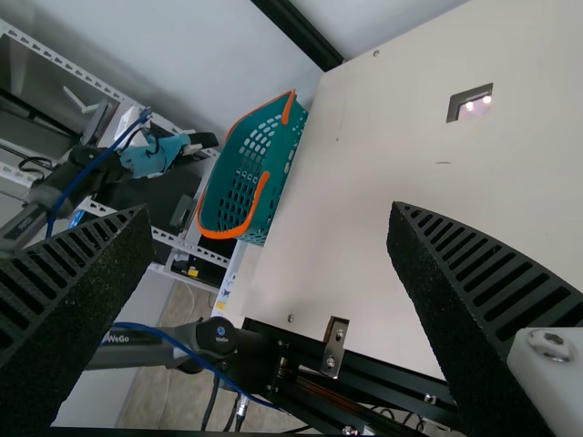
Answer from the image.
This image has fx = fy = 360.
Prompt: I want to know how far the point at (209, 309) is from the camera.
Response: 91.8 inches

Prompt: Quick check: how far is the point at (209, 309) from the point at (512, 216)?
Response: 85.3 inches

Prompt: What is the direct line distance between the point at (259, 165) and the point at (206, 302)?
Response: 63.0 inches

Prompt: How far into the scene is the point at (54, 75), counting from the camera?
Response: 45.3 inches

Prompt: How much farther from the camera is the point at (259, 165) than the point at (431, 389)?
Response: 25.7 inches

Prompt: Tell me the distance from the viewpoint to the point at (206, 302).
Response: 94.5 inches

Prompt: How much distance lies between the point at (54, 75) and the point at (317, 198), point to point?
Response: 40.8 inches

Prompt: Please determine whether the point at (512, 216) is closer to the camera than the point at (317, 198).
Response: Yes

